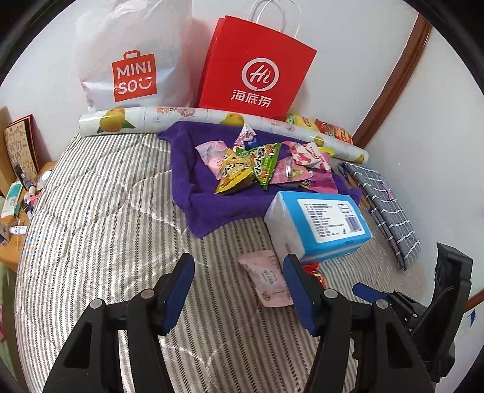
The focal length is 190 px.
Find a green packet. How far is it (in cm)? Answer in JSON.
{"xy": [261, 158], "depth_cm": 28.2}
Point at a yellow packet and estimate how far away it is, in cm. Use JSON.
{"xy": [236, 171], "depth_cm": 24.1}
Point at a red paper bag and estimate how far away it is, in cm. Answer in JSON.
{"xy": [256, 67], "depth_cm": 31.1}
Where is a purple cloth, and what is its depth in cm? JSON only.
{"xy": [207, 210], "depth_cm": 21.6}
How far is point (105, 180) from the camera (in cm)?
22.8
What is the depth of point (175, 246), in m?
0.204
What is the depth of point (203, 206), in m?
0.212
